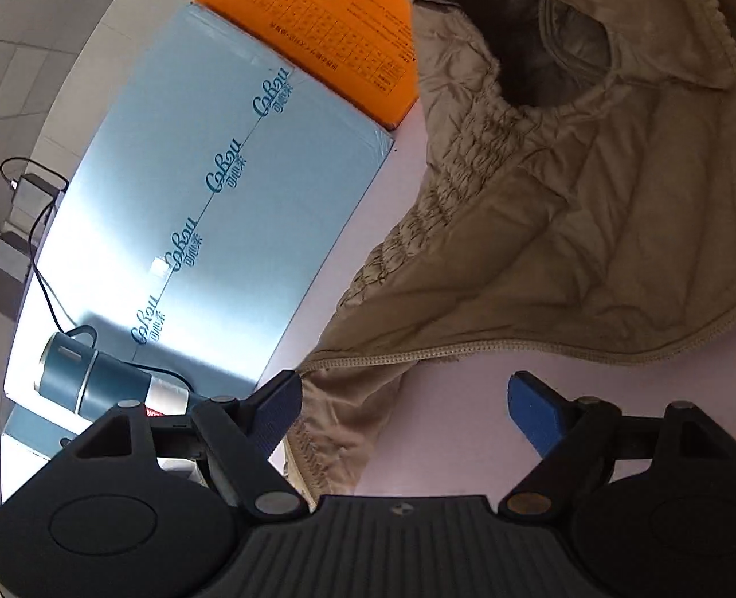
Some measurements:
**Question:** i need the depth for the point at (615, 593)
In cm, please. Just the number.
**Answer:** 4.0

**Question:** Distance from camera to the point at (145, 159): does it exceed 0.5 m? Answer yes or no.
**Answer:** No

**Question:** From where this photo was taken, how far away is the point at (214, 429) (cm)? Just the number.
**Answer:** 8.5

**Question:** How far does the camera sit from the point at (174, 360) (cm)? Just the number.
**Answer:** 42.5

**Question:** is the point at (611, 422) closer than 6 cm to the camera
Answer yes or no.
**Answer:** No

